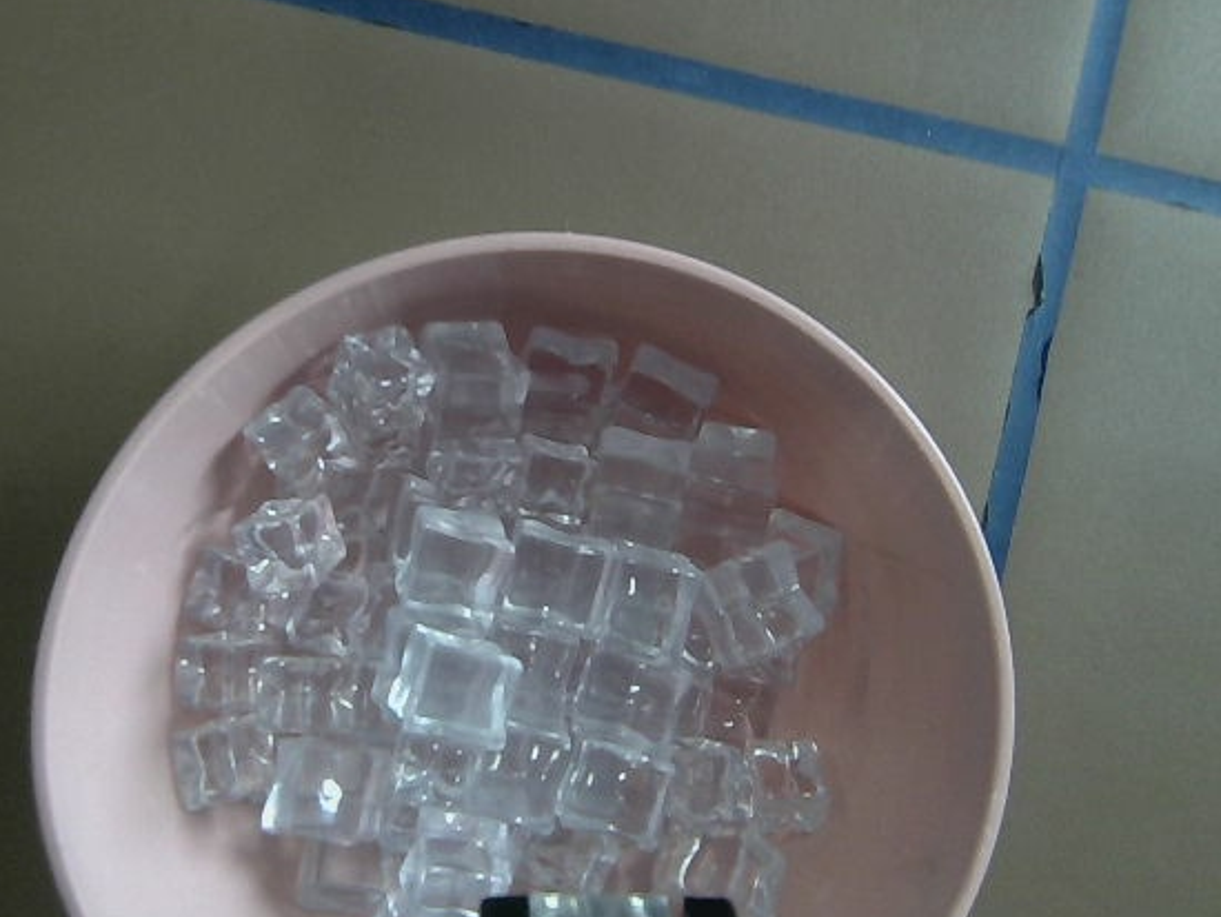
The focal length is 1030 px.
Input: Width of the ice located at (453,687) please. No need to be exact. Tell me briefly.
Output: The width of the ice located at (453,687) is 3cm.
Input: For the log: distance between the ice located at (453,687) and the pink bowl located at (902,691)? No need to be exact. Use a full sentence.
Output: The distance separating the ice located at (453,687) and the pink bowl located at (902,691) is roughly 11cm.
